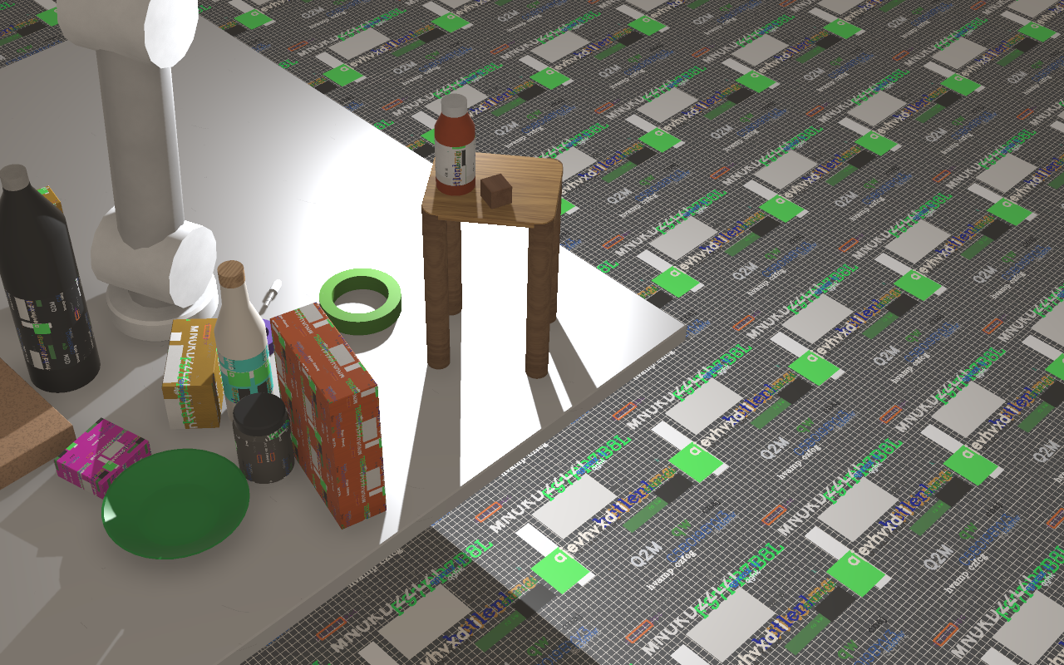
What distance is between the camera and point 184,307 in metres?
1.930

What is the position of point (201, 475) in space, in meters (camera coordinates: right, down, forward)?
(-0.391, 0.170, 1.768)

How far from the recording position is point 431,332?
1879 mm

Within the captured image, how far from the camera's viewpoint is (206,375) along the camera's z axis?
180.0 cm

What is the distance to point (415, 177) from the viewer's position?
222.1 centimetres

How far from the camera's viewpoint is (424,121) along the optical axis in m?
3.494

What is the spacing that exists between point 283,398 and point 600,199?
1.642 metres

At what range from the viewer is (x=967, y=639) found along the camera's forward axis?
2.444 meters

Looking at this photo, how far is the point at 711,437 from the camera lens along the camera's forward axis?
276.6 centimetres

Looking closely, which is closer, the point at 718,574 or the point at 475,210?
the point at 475,210

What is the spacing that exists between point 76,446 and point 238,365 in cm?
21.5

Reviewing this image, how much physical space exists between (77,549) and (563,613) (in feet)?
3.222

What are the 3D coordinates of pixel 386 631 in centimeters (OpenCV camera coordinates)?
(-23.7, 48.6, 243.3)

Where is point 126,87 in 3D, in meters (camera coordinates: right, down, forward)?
(-0.474, -0.286, 1.747)

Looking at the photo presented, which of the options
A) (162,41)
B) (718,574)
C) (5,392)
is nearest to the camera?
(162,41)

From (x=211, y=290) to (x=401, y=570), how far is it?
0.745 m

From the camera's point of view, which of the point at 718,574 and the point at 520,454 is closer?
the point at 520,454

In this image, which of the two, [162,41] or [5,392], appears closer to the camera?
[162,41]

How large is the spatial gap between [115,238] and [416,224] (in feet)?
1.442

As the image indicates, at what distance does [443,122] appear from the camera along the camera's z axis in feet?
5.650

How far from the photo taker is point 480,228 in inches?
84.08

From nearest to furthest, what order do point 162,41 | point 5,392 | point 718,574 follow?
point 162,41 → point 5,392 → point 718,574

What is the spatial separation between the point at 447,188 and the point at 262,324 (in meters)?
0.272
